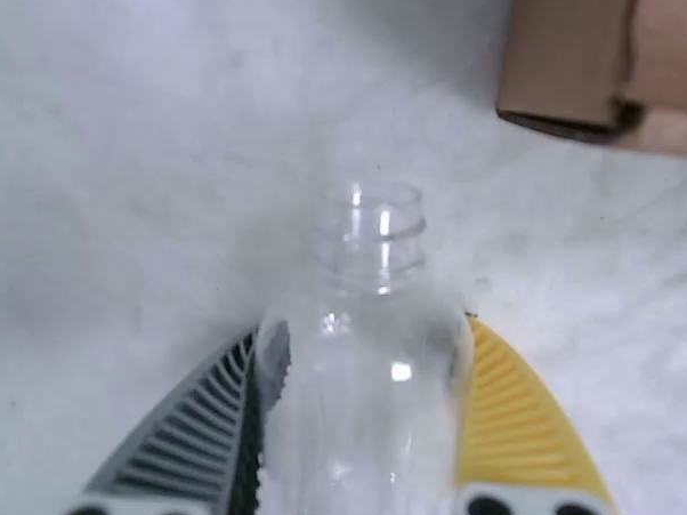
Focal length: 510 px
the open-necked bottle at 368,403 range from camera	12.4 centimeters
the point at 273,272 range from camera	12.2 centimeters
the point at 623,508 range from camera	13.9 centimeters
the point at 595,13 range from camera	6.4 centimeters
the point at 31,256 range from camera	12.2 centimeters
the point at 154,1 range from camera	10.6 centimeters
